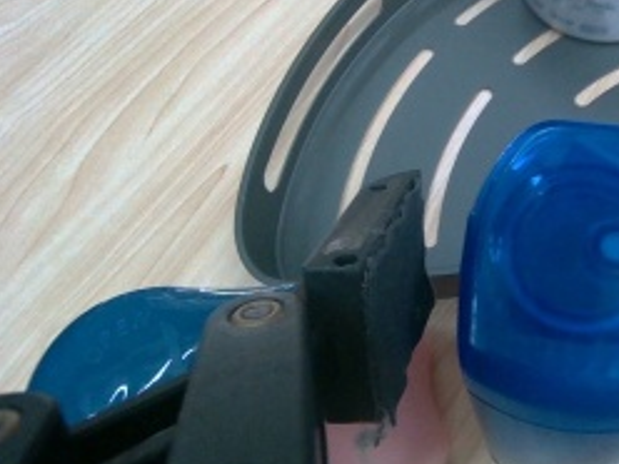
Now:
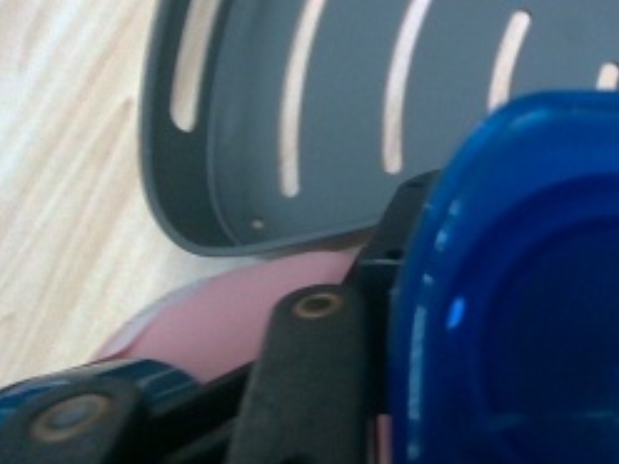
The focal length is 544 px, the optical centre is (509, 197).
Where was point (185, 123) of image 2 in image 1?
[271, 185]
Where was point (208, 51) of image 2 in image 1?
[298, 134]
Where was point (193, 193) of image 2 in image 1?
[264, 240]
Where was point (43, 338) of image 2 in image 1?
hidden
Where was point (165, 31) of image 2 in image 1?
[275, 113]
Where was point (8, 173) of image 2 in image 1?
[117, 211]
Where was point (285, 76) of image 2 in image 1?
[354, 161]
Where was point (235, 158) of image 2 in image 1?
[301, 220]
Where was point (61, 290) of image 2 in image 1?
hidden
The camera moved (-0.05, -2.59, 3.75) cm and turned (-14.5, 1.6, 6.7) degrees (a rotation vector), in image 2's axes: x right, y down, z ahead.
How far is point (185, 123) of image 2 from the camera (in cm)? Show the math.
Match in image 1: (271, 185)
Lens distortion: small
Corrected for the turn = (271, 185) rotated by (14.5, -1.6, -6.7) degrees = (237, 73)
Shift in x = 237 - 185 = 52 px
Pixels from centre = 237 - 509 = -272 px
Depth = (focal length × move right - pixels from centre × move ahead) / shift = (544 × (-0.05) - (-272) × 3.75) / 52 = (-27.2 - (-1020)) / 52 = 992.8 / 52 = 19.1 cm
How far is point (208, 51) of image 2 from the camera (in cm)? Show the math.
Match in image 1: (298, 134)
Lens distortion: small
Corrected for the turn = (298, 134) rotated by (14.5, -1.6, -6.7) degrees = (252, 14)
Shift in x = 252 - 208 = 44 px
Pixels from centre = 252 - 509 = -257 px
Depth = (focal length × move right - pixels from centre × move ahead) / shift = (544 × (-0.05) - (-257) × 3.75) / 44 = (-27.2 - (-963.75)) / 44 = 936.55 / 44 = 21.3 cm
